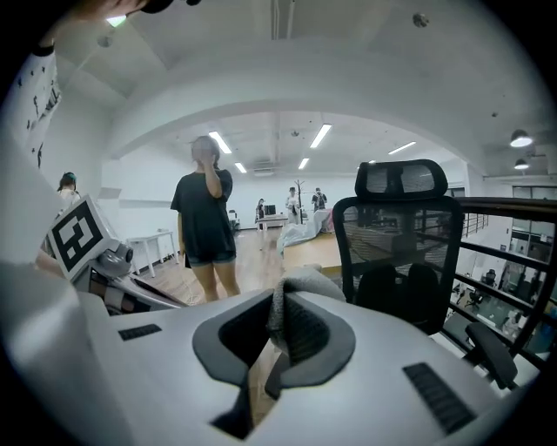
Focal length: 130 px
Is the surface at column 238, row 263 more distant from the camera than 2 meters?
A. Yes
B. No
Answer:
A. Yes
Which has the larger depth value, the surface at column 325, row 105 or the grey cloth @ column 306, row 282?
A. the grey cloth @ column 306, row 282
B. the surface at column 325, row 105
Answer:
B. the surface at column 325, row 105
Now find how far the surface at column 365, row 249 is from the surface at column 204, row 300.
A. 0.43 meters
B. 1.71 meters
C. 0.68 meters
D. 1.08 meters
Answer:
B. 1.71 meters
